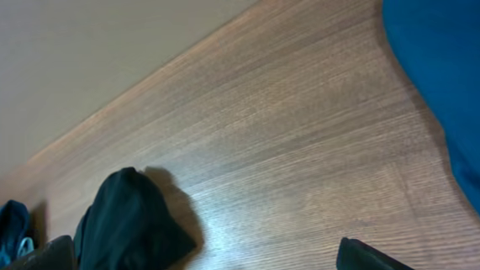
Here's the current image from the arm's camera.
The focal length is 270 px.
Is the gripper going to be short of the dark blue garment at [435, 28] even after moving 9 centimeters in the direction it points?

Yes.

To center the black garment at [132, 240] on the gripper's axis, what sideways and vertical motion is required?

Left 10.1 centimeters / down 17.2 centimeters.

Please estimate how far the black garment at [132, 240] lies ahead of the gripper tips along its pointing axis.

~19.0 centimeters.

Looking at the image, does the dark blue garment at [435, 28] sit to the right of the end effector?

Yes.

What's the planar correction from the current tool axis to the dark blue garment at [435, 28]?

Right 21.3 centimeters / up 7.0 centimeters.

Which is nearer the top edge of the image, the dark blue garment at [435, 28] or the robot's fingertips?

The dark blue garment at [435, 28].

